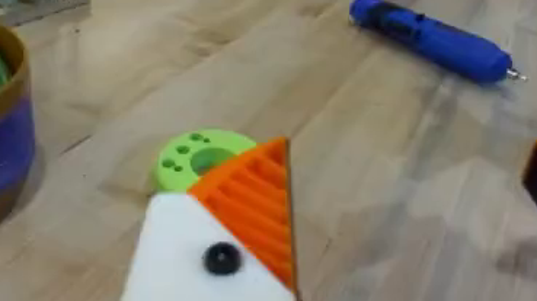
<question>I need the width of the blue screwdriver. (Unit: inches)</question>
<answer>About 1.7 inches.</answer>
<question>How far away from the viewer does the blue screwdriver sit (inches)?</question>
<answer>It's roughly 23.3 inches from the lens.</answer>
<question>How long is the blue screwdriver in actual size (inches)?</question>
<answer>It measures roughly 8.9 inches.</answer>
